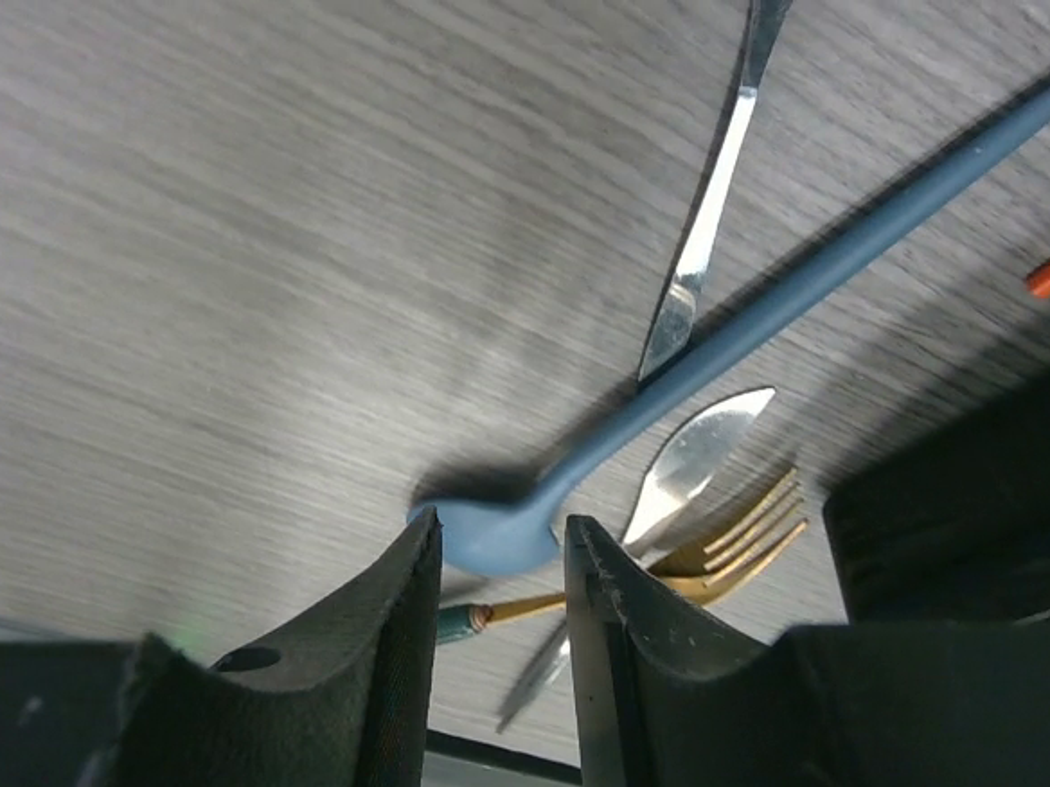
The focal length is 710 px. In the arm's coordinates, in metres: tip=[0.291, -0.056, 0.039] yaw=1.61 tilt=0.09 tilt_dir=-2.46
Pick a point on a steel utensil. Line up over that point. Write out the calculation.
Steel utensil: pixel (673, 322)
Going straight down, the gripper lands at: (516, 424)
Offset right in the picture ≈ 0.031 m
Offset up in the picture ≈ 0.035 m
Picture right, in the arm's axes = (cos(yaw), sin(yaw)) = (cos(1.61), sin(1.61)) = (-0.039, 0.999)
Picture up, in the arm's axes = (-sin(yaw), cos(yaw)) = (-0.999, -0.039)
Move = offset right × picture right + offset up × picture up = 0.031 × (-0.039, 0.999) + 0.035 × (-0.999, -0.039) = (-0.036, 0.030) m
Goal = tip + move = (0.291, -0.056) + (-0.036, 0.030) = (0.255, -0.026) m
Distance to move = √((-0.036)² + 0.030²) = 0.047 m
Lined up before the move (within 0.02 m)? 0.047 ≥ 0.02, so no
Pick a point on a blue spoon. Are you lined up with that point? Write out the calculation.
Blue spoon: pixel (497, 539)
Going straight down, the gripper lands at: (516, 424)
Offset right in the picture ≈ -0.005 m
Offset up in the picture ≈ -0.033 m
Picture right, in the arm's axes = (cos(yaw), sin(yaw)) = (cos(1.61), sin(1.61)) = (-0.039, 0.999)
Picture up, in the arm's axes = (-sin(yaw), cos(yaw)) = (-0.999, -0.039)
Move = offset right × picture right + offset up × picture up = -0.005 × (-0.039, 0.999) + (-0.033) × (-0.999, -0.039) = (0.033, -0.004) m
Goal = tip + move = (0.291, -0.056) + (0.033, -0.004) = (0.324, -0.060) m
Distance to move = √(0.033² + (-0.004)²) = 0.033 m
Lined up (within 0.02 m)? 0.033 ≥ 0.02, so no
